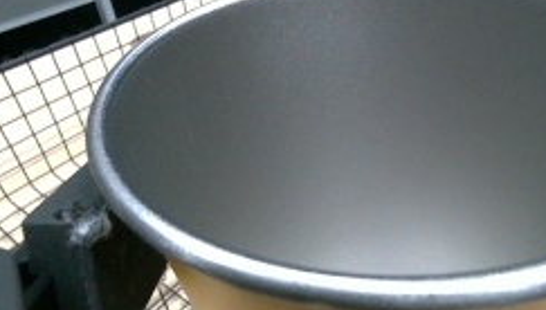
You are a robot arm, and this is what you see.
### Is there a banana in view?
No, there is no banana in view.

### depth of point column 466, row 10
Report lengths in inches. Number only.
3.3

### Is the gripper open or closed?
It can't be clearly told from this photo, as the gripper's jaws aren't fully in view.

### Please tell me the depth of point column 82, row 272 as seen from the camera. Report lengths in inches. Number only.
2.7

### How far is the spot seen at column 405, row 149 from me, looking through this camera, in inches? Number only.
4.2

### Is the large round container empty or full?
It looks empty in the part that is visible.

